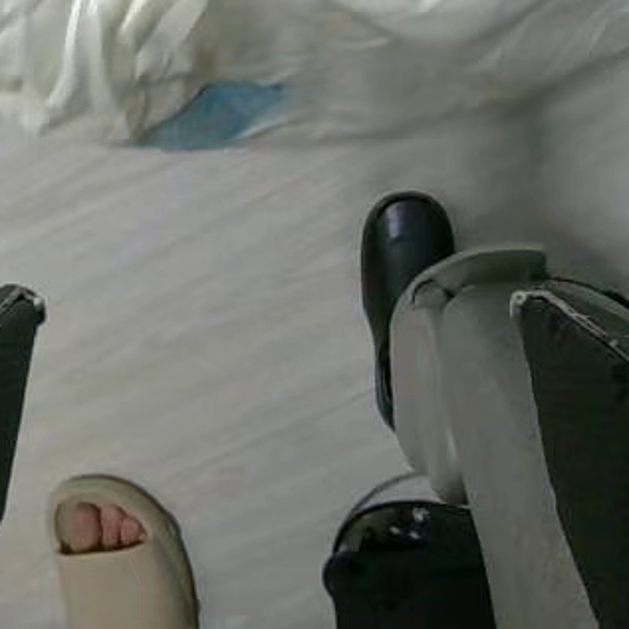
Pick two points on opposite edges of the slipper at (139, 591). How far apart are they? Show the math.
Real size ≈ 11.3 cm
Edges: (66, 606), (191, 581)
Apparent size = √((191 − 66)² + (606 − 581)²) = 127 px
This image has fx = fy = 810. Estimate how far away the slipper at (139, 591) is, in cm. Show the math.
Depth = focal length × real size / apparent size = 810 × 11.3 / 127 = 72.1 cm
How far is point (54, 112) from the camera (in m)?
0.284
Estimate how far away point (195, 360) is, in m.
0.675
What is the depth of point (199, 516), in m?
0.700
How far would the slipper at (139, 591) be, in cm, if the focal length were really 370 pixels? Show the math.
Depth = focal length × real size / apparent size = 370 × 11.3 / 127 = 32.9 cm
